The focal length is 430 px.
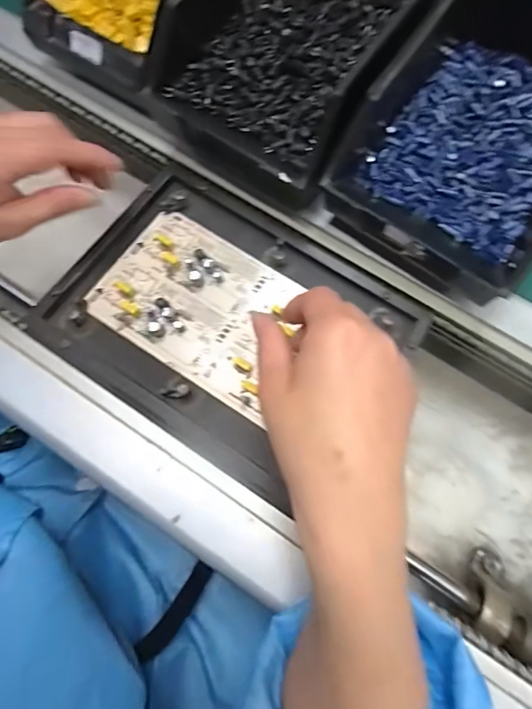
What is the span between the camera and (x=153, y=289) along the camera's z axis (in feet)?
1.159

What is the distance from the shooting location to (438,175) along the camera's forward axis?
1.066ft

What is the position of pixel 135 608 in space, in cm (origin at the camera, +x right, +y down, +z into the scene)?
(-10.2, 20.2, 43.1)

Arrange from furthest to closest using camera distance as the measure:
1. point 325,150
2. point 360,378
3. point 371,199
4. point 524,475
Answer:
1. point 524,475
2. point 371,199
3. point 325,150
4. point 360,378

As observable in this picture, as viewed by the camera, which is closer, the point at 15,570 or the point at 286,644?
the point at 286,644

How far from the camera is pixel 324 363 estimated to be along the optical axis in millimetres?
206

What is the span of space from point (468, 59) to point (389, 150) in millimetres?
120

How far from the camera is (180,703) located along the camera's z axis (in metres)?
0.441

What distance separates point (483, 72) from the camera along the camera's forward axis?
312 millimetres

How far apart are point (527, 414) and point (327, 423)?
1.022ft

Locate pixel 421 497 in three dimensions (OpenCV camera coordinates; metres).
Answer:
(0.144, 0.124, 0.407)

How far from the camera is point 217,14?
0.305m

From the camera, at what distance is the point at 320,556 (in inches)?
7.99

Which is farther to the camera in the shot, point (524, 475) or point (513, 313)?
point (524, 475)

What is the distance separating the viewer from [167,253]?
1.149ft

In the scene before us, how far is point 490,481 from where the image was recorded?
407 mm

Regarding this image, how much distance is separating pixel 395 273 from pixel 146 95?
234 mm

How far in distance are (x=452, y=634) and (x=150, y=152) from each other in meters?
0.414

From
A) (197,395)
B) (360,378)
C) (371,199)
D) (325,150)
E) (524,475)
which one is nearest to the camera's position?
(360,378)

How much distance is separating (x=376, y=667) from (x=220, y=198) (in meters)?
0.321

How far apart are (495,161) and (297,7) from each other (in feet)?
0.713

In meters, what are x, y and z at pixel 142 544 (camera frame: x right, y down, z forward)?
(-0.115, 0.176, 0.496)
